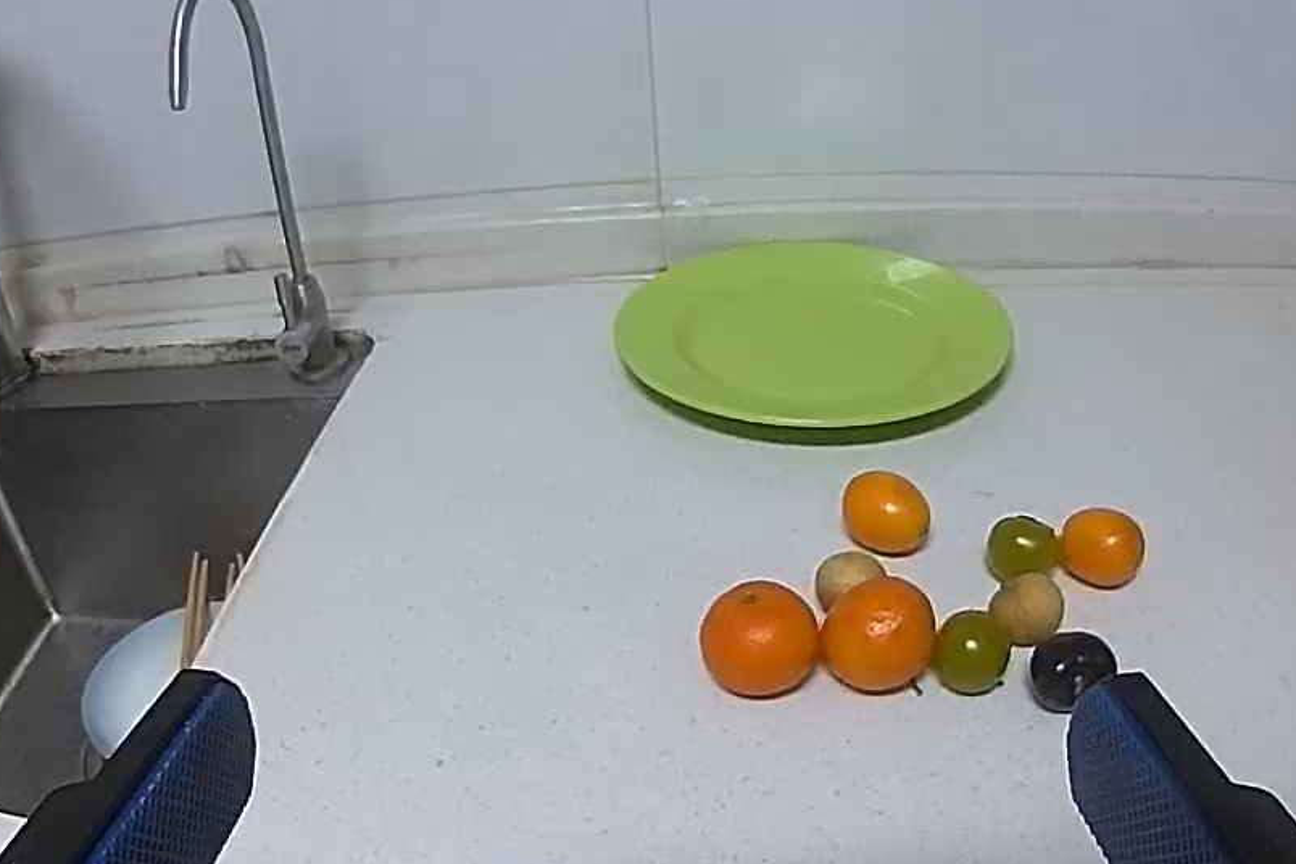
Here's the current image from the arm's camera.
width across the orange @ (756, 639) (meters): 0.039
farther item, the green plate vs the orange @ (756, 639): green plate
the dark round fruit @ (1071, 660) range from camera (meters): 0.303
